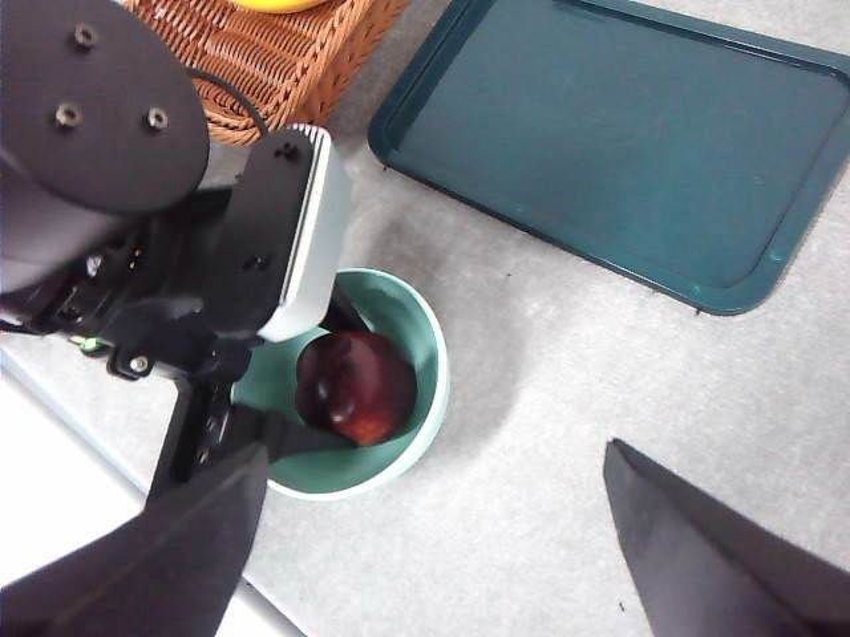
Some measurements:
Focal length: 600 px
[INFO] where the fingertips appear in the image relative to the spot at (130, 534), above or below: Above.
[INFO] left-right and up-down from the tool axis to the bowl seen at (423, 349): 0.007 m left, 0.065 m down.
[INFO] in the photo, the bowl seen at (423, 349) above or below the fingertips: Above.
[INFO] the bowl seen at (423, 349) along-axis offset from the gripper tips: 0.198 m.
